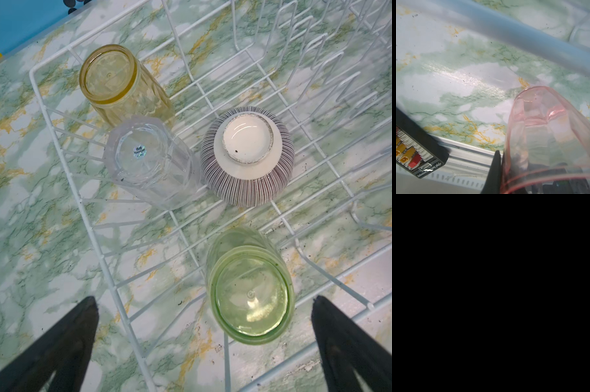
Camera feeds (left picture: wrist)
The striped bowl at 247,159 — how much sideways and how much up or down to line up? Answer in inches. Leave out the unit. Positive means right and up.
1.8, 0.3

How far forward is the striped bowl at 247,159, measured from the fingertips along where the gripper points? Answer in inches. Leave out the unit.
5.6

gripper pushed 3.3 inches where it points... still short of the yellow tumbler at 110,74? (yes/no)
Yes

Which horizontal and vertical shift centers the end effector on the yellow tumbler at 110,74? Answer in inches. Leave out the unit. Positive means right and up.
-3.6, 3.1

I need to know whether the green tumbler at 248,294 is less than 2.4 inches from the hand's fingertips. (yes/no)
No

